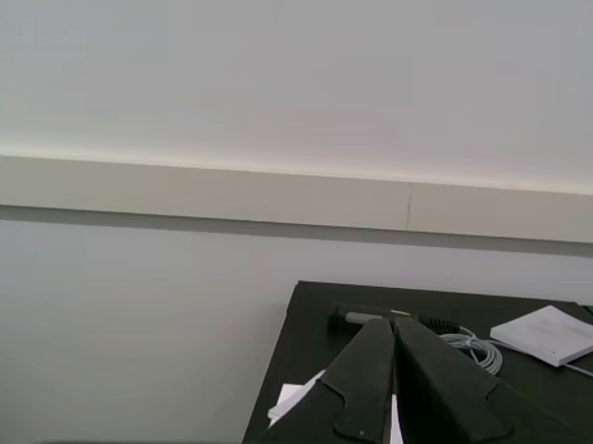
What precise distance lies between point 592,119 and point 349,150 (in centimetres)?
53.4

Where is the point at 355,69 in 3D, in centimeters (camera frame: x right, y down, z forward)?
(12.5, -31.8, 105.8)

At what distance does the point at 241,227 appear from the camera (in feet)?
3.802

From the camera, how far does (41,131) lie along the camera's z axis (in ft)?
3.748

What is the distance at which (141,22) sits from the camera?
3.506 feet

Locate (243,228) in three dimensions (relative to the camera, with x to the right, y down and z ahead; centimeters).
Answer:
(-11.7, 1.6, 115.9)

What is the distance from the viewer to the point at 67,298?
1.240 meters

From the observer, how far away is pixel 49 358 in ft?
4.249

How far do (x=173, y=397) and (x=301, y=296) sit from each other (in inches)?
19.75

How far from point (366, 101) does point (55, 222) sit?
0.750 meters

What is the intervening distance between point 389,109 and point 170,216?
0.542 meters

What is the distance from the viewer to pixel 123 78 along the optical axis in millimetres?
1102

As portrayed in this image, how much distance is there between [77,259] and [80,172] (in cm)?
21.1

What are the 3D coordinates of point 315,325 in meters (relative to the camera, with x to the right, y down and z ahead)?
(0.037, 0.193, 0.923)

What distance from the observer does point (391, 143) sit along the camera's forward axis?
109.2 centimetres

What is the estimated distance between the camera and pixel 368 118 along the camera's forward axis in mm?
1081

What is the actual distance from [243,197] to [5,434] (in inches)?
37.30

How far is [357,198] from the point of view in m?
1.113
